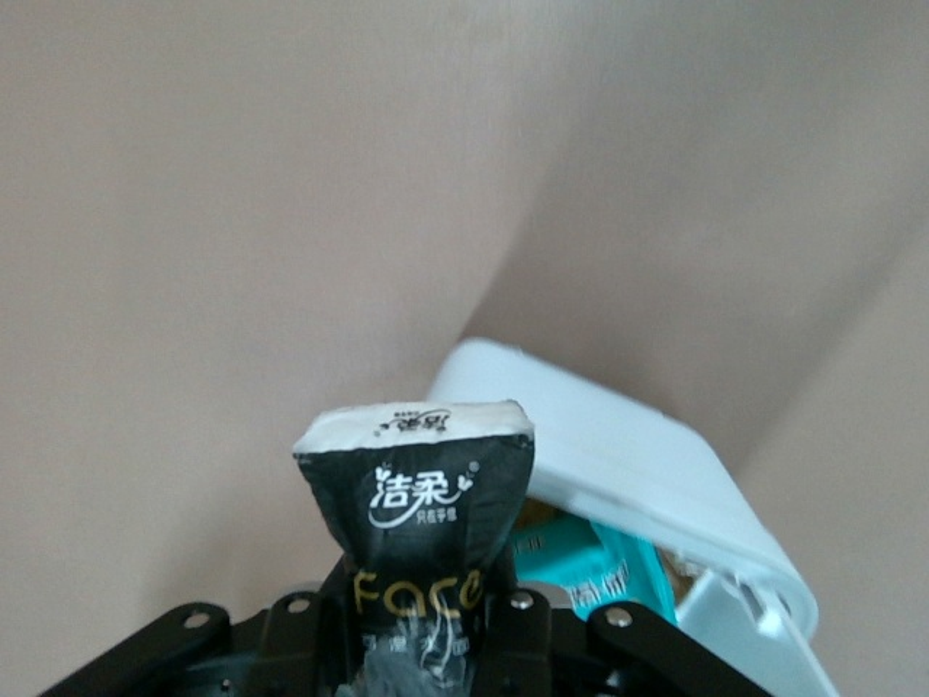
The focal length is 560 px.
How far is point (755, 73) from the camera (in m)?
0.234
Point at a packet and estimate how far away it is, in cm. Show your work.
Position in the image: (417, 482)
Opposite edges: (413, 402), (417, 668)
Size in pixels = √((417 − 413)² + (668 − 402)²) = 266 px
Real size ≈ 5.1 cm
Depth = focal length × real size / size in pixels = 560 × 5.1 / 266 = 10.7 cm
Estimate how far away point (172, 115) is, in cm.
26.5
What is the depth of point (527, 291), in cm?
27.4
